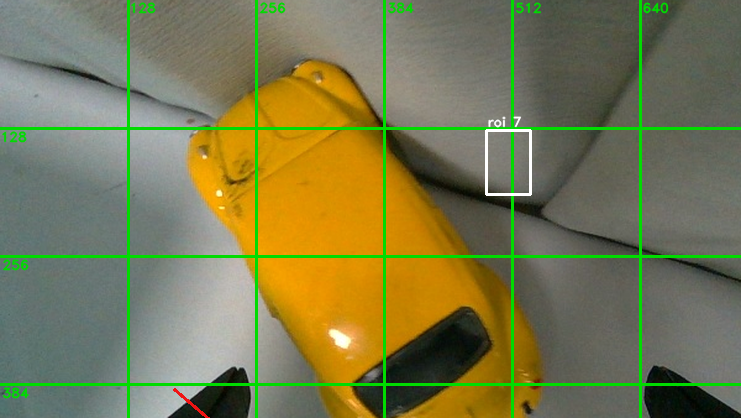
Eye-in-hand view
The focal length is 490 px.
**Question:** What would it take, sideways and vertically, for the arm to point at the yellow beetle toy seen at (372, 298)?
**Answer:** left by 1cm, up by 2cm

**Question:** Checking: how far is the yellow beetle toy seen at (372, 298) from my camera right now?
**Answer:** about 9cm

